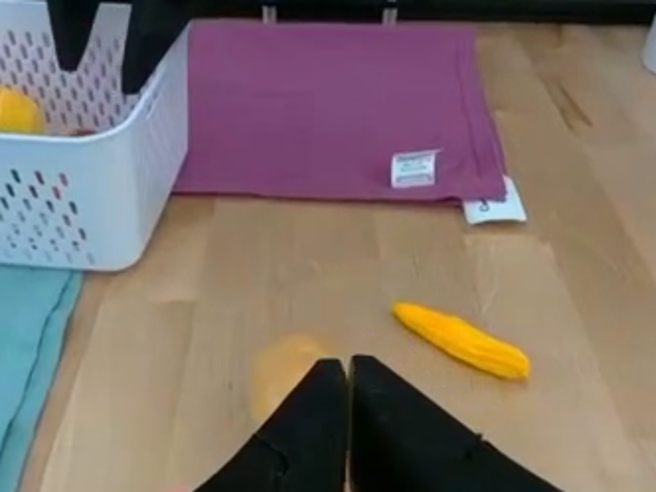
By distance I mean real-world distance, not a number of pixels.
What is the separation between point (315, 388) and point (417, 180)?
302 mm

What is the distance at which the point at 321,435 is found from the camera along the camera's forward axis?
0.245ft

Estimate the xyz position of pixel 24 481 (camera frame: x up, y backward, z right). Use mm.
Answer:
(-89, -231, -115)

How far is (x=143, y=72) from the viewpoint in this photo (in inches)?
12.16

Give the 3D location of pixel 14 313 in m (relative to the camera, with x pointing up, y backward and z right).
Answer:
(-0.032, -0.290, -0.147)

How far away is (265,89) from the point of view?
461 mm

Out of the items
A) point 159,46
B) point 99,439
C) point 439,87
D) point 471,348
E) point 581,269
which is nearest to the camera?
point 99,439

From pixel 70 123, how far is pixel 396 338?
25.6 centimetres

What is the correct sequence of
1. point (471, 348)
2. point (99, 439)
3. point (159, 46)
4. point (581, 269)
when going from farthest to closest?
1. point (581, 269)
2. point (159, 46)
3. point (471, 348)
4. point (99, 439)

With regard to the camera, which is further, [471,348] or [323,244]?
[323,244]

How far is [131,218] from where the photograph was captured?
29.8 centimetres

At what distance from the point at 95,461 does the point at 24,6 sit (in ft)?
0.895

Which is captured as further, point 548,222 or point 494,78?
point 494,78

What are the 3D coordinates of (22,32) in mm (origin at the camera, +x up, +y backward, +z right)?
(127, -376, -183)

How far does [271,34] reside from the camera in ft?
1.737

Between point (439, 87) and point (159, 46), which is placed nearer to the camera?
point (159, 46)

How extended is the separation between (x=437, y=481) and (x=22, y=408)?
0.237 m

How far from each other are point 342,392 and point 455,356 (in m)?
0.210

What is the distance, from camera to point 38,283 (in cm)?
30.5

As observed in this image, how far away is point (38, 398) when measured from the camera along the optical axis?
0.843 feet

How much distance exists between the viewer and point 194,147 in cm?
40.3

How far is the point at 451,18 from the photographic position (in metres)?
0.581

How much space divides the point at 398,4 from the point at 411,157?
0.233 meters
